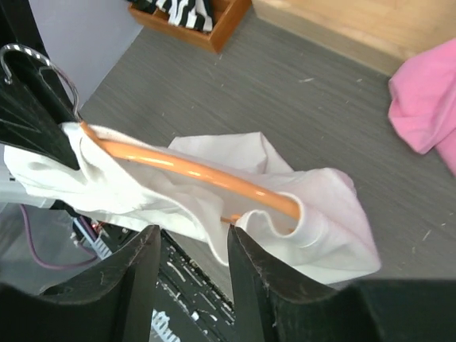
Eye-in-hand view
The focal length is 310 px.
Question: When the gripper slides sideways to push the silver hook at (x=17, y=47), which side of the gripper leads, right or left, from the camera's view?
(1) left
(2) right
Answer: 1

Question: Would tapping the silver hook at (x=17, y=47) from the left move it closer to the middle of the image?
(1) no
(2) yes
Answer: 2

